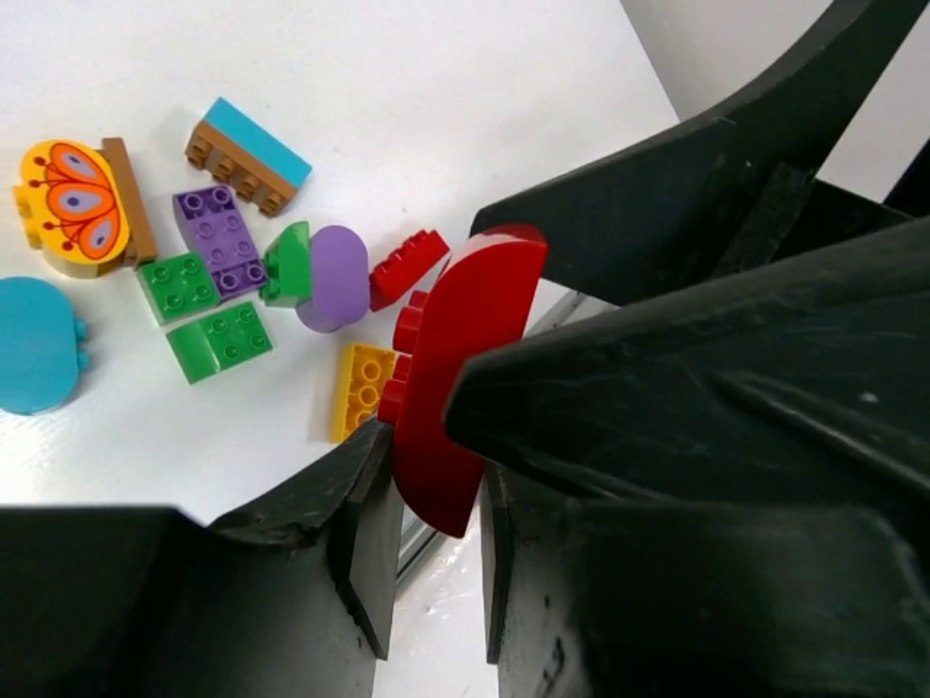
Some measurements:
Operator: To nest the orange butterfly brick seen at (69,204) onto the red lego seen at (425,247), which horizontal direction must the orange butterfly brick seen at (69,204) move as the camera sees it: left or right?
Robot: Right.
Operator: If I want a cropped picture showing the orange butterfly brick seen at (69,204) without the red lego seen at (425,247), should I cut from the left or right side?
Robot: Right.
